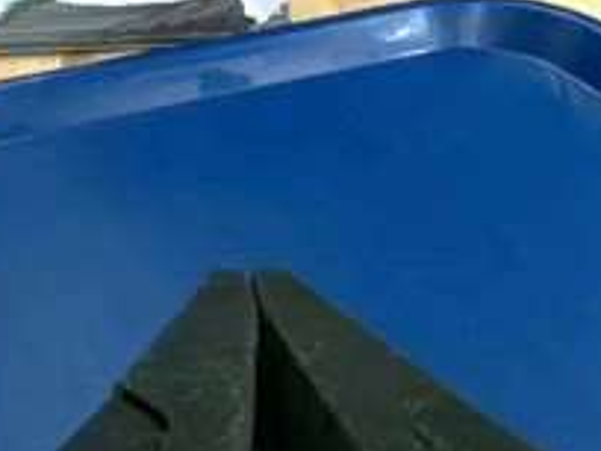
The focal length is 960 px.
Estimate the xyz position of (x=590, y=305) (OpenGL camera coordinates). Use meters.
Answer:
(0.092, -0.025, -0.329)

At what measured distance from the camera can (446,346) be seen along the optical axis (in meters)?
0.311

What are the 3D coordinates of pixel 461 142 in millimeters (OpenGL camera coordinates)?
(65, 35, -411)

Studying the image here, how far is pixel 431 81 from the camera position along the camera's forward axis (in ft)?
1.488

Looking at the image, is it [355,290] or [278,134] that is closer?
[355,290]

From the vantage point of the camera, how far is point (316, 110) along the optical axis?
0.430 meters

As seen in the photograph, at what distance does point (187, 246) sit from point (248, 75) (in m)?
0.127

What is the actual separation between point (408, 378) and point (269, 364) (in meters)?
0.013

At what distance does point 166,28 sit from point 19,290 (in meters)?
0.211

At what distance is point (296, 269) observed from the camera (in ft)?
1.114

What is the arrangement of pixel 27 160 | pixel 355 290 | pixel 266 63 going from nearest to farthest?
pixel 355 290
pixel 27 160
pixel 266 63

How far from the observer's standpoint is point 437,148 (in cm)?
40.6

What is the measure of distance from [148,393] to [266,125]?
35.2 cm

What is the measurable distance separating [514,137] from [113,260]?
7.02 inches

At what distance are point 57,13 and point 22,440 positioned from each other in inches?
11.92

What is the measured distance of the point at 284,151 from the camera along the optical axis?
15.86 inches

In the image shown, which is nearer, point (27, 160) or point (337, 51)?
point (27, 160)

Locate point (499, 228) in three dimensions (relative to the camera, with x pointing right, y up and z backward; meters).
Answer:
(0.070, 0.000, -0.361)

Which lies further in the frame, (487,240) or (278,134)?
(278,134)

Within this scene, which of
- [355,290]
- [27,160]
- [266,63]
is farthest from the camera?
[266,63]

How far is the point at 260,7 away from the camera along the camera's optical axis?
511 mm

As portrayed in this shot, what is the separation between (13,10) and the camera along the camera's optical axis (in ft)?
1.686

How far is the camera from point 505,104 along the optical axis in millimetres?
436
